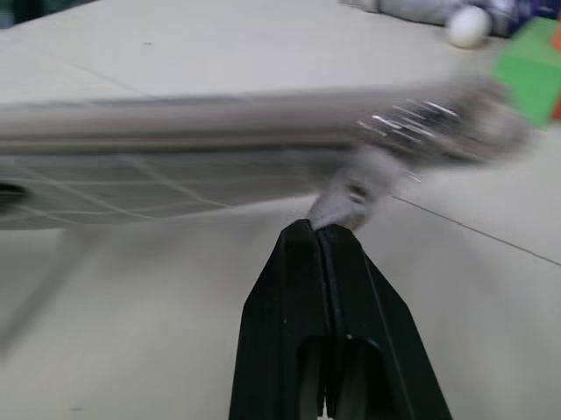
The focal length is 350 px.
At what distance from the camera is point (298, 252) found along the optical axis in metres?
0.07

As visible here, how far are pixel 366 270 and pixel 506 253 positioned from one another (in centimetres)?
16.8

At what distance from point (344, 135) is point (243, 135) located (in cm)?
2.4

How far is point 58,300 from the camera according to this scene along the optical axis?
0.18m

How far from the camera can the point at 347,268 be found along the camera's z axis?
69 mm

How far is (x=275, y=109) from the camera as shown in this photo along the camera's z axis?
3.11 inches

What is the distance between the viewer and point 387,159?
8.3cm

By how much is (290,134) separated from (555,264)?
19.0 centimetres

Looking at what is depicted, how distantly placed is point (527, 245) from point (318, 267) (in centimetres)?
18.6

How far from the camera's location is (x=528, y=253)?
0.636 ft

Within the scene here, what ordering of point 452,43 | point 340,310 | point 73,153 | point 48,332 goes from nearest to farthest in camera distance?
1. point 340,310
2. point 73,153
3. point 48,332
4. point 452,43

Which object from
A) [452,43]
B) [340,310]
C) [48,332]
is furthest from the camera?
[452,43]

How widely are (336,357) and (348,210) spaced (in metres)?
0.03

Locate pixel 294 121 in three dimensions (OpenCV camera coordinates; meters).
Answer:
(0.004, -0.020, 0.079)

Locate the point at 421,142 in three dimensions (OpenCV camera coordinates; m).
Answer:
(0.035, -0.016, 0.082)

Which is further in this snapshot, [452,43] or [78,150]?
[452,43]

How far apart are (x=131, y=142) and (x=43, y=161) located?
0.082 feet

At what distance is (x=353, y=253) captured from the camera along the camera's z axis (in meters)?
0.07

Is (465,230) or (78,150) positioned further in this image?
(465,230)

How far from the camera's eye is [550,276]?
181mm

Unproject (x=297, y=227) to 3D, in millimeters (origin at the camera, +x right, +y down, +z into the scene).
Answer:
(5, 4, 80)

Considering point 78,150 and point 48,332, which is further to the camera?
point 48,332

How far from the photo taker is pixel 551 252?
0.19 meters
